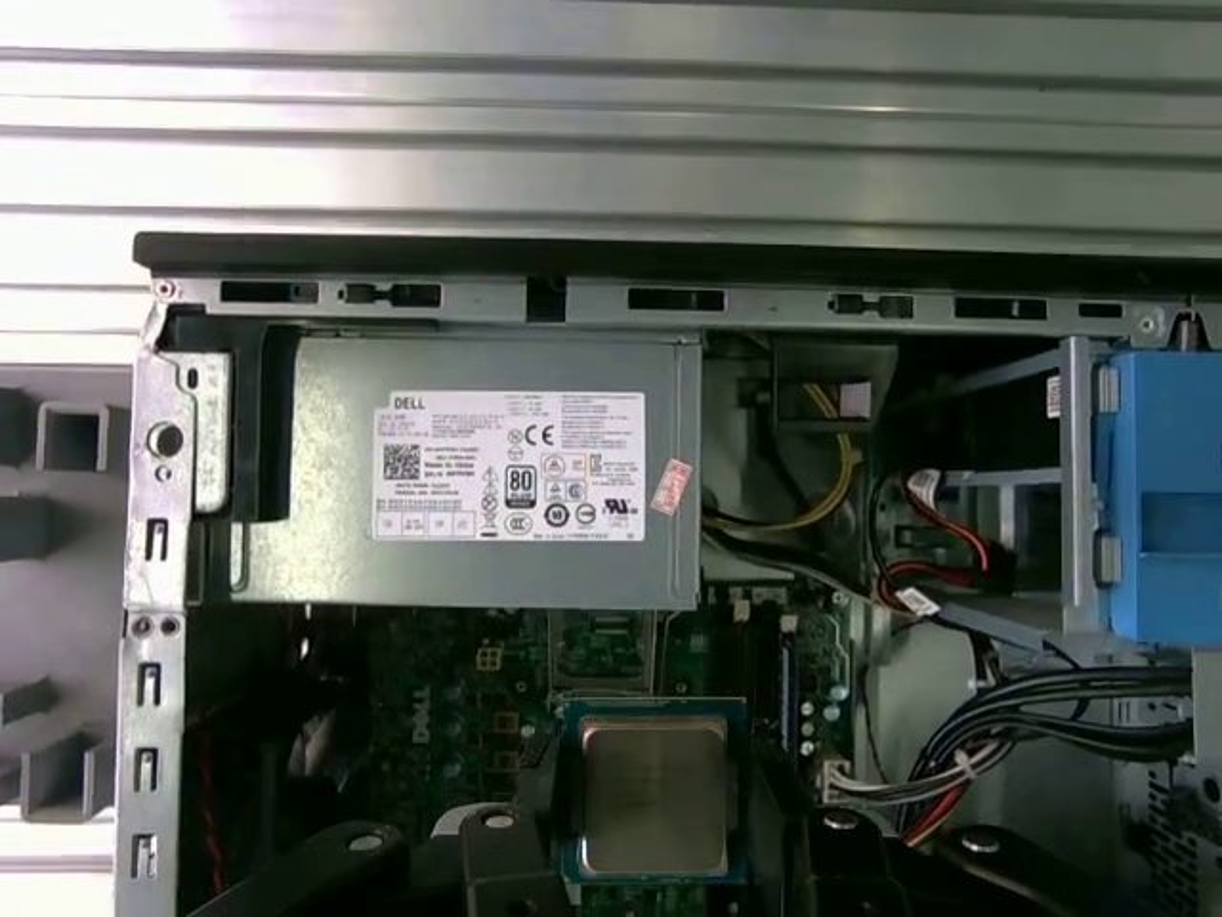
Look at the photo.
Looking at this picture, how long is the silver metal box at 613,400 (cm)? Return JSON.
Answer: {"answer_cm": 11.4}
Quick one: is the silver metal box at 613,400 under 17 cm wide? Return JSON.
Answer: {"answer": true}
